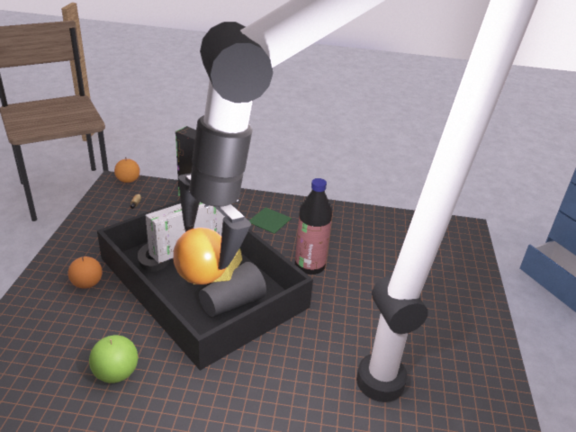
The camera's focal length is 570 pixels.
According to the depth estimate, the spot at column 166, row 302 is 40.1 inches from the camera.
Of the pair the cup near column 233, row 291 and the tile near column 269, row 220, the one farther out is the tile.
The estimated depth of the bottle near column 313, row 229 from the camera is 45.4 inches.
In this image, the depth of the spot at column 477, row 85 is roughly 26.5 inches.
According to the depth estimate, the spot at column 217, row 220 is 47.4 inches from the camera.
